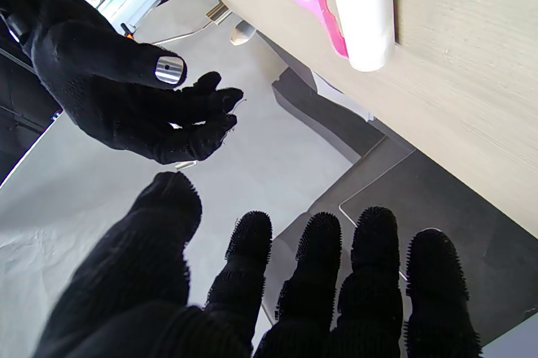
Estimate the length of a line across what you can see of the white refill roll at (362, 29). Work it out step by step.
Actual span ≈ 4.5 cm
Endpoints: (342, 30), (394, 28)
Apparent span = √((394 − 342)² + (30 − 28)²) = 52 px
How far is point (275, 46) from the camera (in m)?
0.762
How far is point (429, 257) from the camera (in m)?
0.106
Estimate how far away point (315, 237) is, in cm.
13.1
